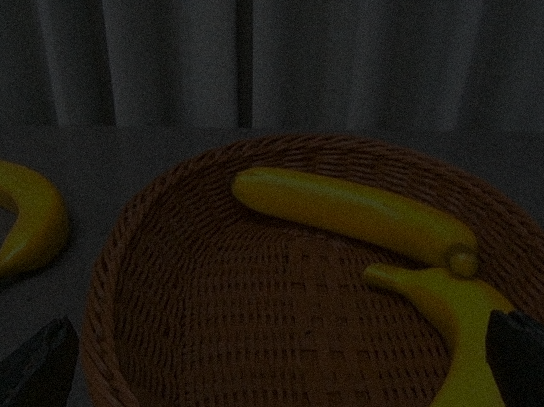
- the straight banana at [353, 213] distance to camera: 0.374 metres
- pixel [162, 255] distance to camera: 0.335 metres
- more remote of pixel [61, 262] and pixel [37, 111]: pixel [37, 111]
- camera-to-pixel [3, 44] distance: 0.616 metres
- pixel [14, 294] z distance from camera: 0.344 metres
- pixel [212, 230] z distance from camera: 0.394 metres
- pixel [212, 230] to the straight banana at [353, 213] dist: 0.107 metres
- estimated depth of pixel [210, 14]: 0.587 metres
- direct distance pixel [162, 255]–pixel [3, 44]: 0.455 metres
